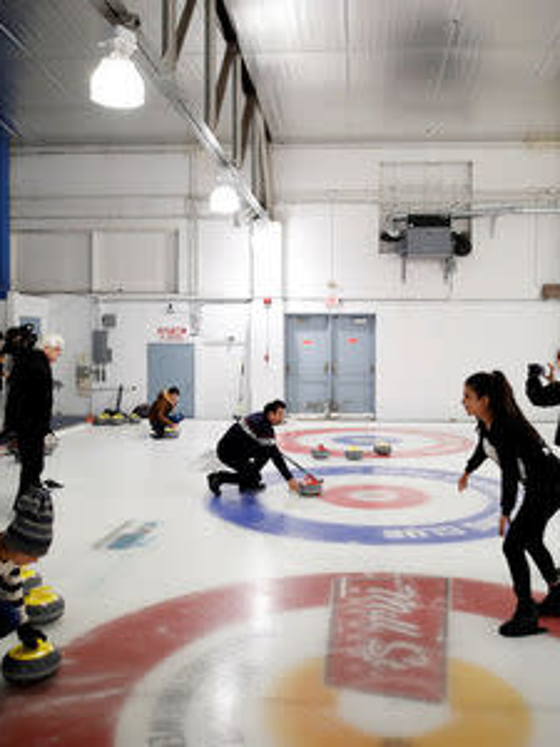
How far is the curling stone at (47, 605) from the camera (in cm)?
371.3
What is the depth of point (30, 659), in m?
3.004
